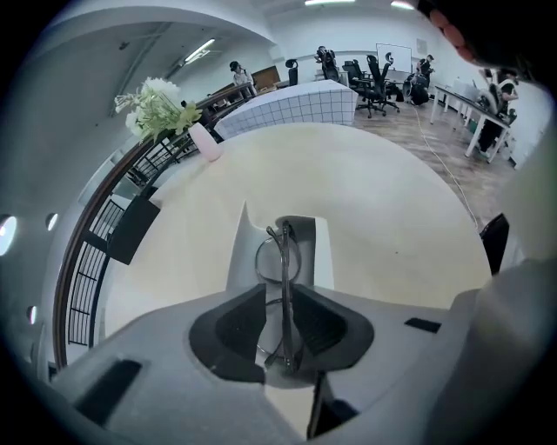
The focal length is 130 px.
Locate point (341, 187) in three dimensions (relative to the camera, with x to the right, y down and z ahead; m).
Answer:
(0.091, -0.048, 0.174)

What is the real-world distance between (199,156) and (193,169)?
96mm

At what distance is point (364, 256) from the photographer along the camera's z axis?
118mm

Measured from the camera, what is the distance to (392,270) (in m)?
0.101

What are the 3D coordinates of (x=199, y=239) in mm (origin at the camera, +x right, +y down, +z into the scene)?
(-131, 32, 201)

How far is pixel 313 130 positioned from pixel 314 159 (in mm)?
141

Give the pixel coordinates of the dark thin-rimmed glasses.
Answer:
(285, 254)

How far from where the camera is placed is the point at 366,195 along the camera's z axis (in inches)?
6.06

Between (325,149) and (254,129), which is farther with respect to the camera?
(254,129)

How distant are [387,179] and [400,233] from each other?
89 millimetres

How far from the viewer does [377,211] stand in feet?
0.452

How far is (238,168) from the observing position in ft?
0.944

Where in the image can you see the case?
[319, 252]

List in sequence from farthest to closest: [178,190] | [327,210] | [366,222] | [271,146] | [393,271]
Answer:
[178,190], [271,146], [327,210], [366,222], [393,271]

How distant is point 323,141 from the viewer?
0.254 metres

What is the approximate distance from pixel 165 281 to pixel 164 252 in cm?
6.7

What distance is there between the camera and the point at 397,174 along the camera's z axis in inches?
6.09

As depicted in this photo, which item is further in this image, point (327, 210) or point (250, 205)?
point (250, 205)

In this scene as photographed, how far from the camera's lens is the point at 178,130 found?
0.282 m
